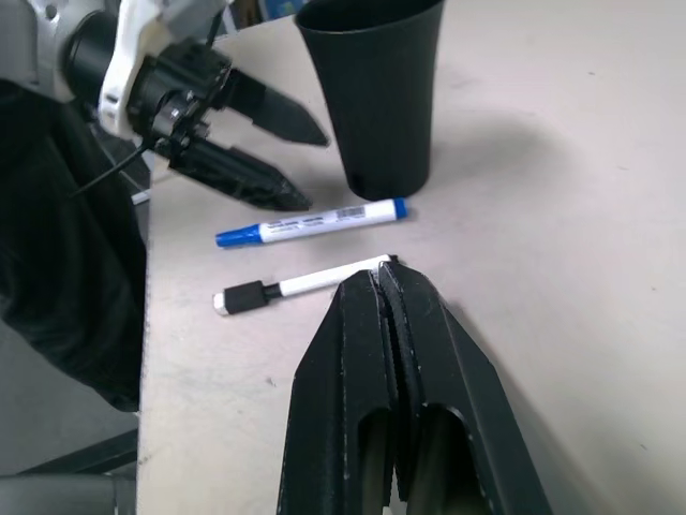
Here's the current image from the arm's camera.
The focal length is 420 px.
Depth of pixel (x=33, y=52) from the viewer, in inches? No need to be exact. 8 in
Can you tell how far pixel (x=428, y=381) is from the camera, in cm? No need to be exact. 6 cm
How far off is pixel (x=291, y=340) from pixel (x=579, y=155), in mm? 228 mm
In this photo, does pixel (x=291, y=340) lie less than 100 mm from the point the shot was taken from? No
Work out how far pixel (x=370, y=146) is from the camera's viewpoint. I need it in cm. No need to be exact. 27 cm
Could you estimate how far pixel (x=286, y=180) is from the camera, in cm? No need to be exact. 23 cm
